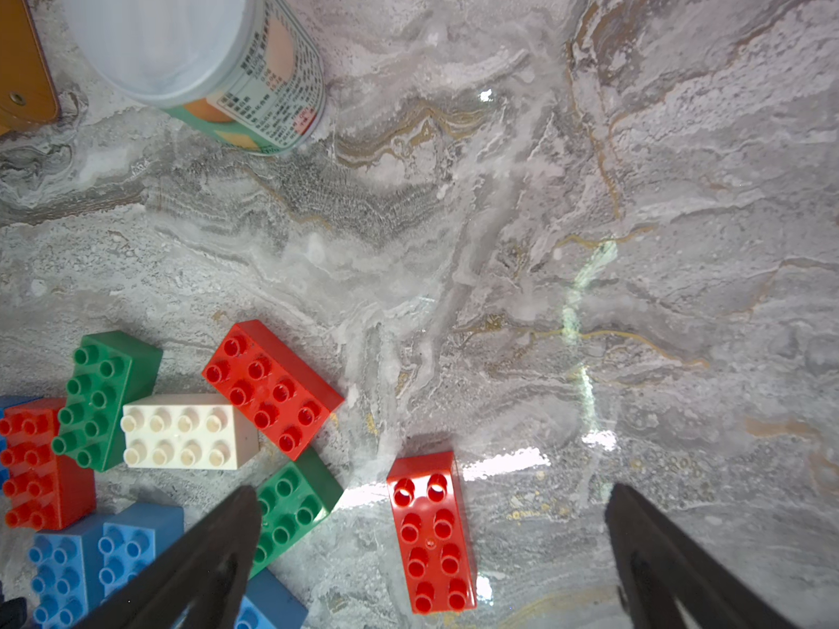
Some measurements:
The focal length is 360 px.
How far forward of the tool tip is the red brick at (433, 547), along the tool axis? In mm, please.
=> 41 mm
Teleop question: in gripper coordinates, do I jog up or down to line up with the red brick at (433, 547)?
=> down
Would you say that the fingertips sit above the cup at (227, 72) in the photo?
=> no
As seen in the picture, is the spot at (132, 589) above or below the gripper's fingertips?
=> below
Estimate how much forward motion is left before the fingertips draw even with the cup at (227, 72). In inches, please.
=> 3.2 in
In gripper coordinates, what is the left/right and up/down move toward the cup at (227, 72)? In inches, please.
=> 2.8 in to the left and 3.9 in up
